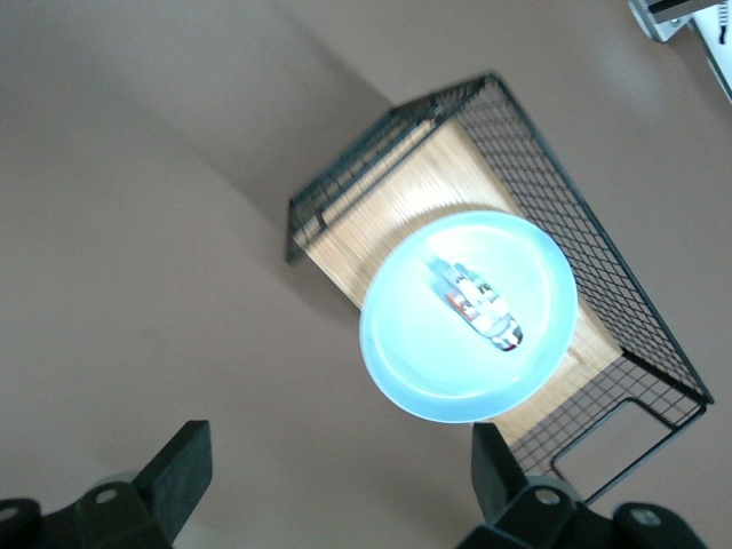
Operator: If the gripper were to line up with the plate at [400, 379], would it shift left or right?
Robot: right
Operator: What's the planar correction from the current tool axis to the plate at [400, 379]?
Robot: right: 37 millimetres, then down: 44 millimetres
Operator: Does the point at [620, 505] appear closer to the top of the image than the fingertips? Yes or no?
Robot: no
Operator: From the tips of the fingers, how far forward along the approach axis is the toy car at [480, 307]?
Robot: 177 millimetres
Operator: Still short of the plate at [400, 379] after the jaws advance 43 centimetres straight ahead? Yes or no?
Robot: no
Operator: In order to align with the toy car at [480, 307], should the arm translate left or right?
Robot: right
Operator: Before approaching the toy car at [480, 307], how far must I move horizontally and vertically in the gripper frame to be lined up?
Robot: right: 95 millimetres, then up: 26 millimetres
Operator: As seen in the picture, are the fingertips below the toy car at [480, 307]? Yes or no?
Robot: yes
